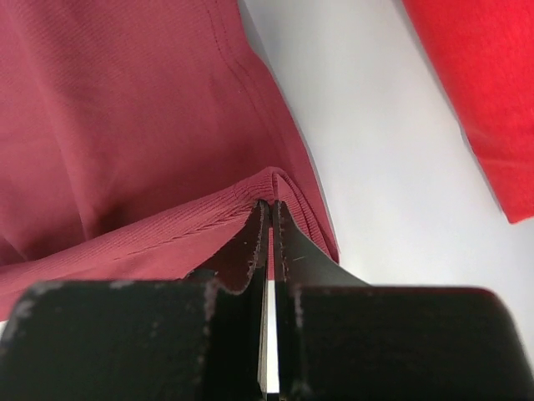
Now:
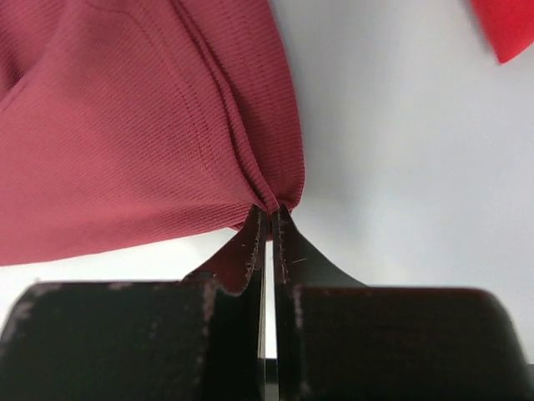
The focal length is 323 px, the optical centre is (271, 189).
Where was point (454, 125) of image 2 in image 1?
[476, 243]
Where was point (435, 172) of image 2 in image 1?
[461, 268]
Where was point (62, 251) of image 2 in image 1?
hidden
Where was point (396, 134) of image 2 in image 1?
[438, 246]
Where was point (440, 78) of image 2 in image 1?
[470, 219]
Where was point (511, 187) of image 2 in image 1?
[510, 277]
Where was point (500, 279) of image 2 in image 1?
hidden
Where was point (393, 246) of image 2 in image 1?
hidden
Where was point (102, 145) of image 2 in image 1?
hidden
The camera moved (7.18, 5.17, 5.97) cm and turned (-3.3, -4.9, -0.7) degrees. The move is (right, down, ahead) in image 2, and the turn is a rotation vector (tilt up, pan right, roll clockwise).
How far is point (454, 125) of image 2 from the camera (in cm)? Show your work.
Same point in image 1: (476, 243)
Lens distortion: small
Corrected for the turn = (476, 243) rotated by (3.3, 4.9, 0.7) degrees = (514, 230)
Disparity in y = 230 − 125 = 105 px
Pixels from centre = 230 − 189 = 41 px
Depth = (focal length × move down − pixels from centre × move ahead) ÷ disparity = (323 × 5.17 − 41 × 5.97) ÷ 105 = (1669.91 − 244.77) ÷ 105 = 1425.14 ÷ 105 = 13.6 cm
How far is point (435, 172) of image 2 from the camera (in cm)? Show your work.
Same point in image 1: (461, 268)
Lens distortion: small
Corrected for the turn = (461, 268) rotated by (3.3, 4.9, 0.7) degrees = (496, 255)
Disparity in y = 255 − 172 = 83 px
Pixels from centre = 255 − 189 = 66 px
Depth = (focal length × move down − pixels from centre × move ahead) ÷ disparity = (323 × 5.17 − 66 × 5.97) ÷ 83 = (1669.91 − 394.02) ÷ 83 = 1275.89 ÷ 83 = 15.4 cm
